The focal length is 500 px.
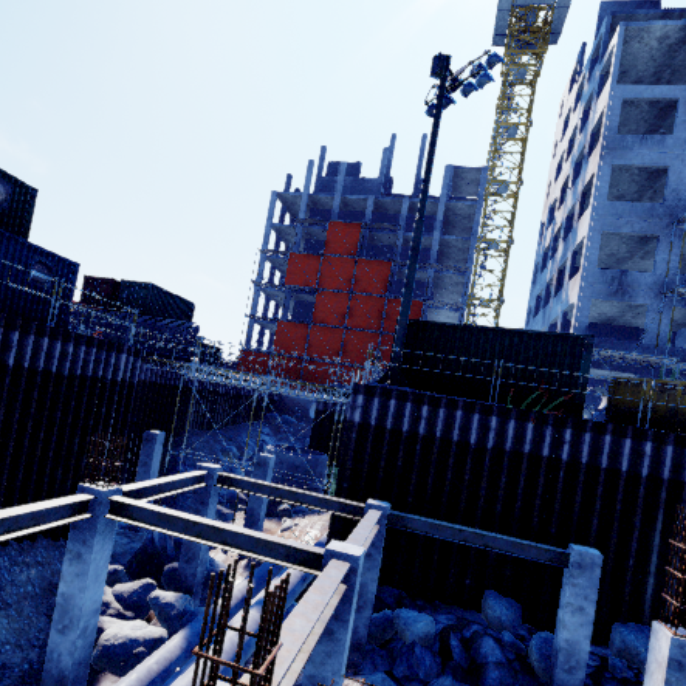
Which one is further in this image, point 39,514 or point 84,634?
point 84,634

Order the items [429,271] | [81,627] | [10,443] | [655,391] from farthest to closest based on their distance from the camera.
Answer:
[429,271] > [655,391] > [10,443] > [81,627]

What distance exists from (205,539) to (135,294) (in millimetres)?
27755

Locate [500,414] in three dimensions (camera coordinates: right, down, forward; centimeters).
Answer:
(464, 218, 1513)

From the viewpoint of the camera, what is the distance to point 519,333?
16.6m

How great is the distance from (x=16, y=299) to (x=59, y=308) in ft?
6.05

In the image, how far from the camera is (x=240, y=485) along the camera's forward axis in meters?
13.8

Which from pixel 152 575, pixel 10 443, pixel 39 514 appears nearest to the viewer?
pixel 39 514

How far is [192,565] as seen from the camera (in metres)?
13.4

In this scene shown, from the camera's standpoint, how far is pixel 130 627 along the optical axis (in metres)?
10.8

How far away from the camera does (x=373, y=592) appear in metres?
12.5

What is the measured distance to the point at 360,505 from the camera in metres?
13.0

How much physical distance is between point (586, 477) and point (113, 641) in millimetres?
12992

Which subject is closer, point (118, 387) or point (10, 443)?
point (10, 443)

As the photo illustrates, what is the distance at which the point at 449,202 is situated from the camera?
5792 centimetres

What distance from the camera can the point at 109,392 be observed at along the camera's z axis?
15986mm

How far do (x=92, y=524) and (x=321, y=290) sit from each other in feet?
160

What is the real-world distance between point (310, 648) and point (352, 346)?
4949cm

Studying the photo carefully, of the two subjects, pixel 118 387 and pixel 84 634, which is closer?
pixel 84 634

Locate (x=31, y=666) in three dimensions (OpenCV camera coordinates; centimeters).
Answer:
(-675, 703, 966)

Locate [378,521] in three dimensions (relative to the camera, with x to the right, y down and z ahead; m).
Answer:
(0.90, 4.69, 12.77)

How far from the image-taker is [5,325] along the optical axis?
38.7 ft

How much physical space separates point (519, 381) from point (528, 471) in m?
2.95
